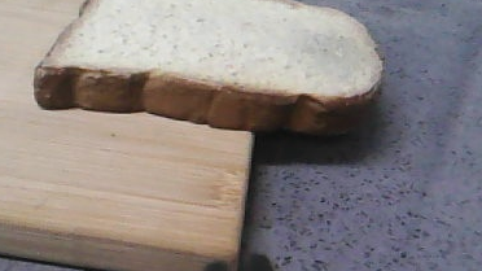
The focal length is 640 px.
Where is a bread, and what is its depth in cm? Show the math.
Location: (214, 55)
Edge pixels: (56, 40), (381, 73)
Size in pixels = √((381 − 56)² + (73 − 40)²) = 327 px
Actual size ≈ 13.6 cm
Depth = focal length × actual size ÷ size in pixels = 640 × 13.6 ÷ 327 = 26.6 cm
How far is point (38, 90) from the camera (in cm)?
24.2
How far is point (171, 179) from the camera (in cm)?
21.8
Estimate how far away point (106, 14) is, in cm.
28.7
